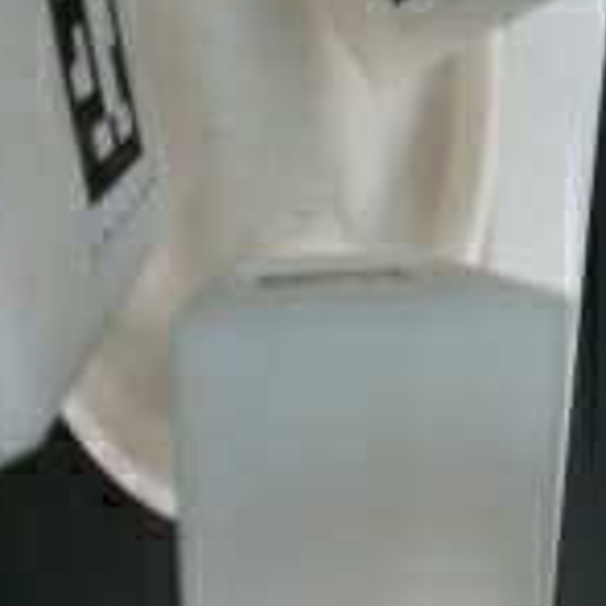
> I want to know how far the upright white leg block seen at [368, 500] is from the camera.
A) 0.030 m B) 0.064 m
B
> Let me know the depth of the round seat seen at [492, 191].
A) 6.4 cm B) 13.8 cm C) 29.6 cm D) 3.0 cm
B
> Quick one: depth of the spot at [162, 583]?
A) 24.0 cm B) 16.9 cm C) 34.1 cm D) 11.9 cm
B
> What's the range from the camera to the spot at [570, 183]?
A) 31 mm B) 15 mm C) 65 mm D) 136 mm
D
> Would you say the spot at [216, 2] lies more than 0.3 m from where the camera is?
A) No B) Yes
A
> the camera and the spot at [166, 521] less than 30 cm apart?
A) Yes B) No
A
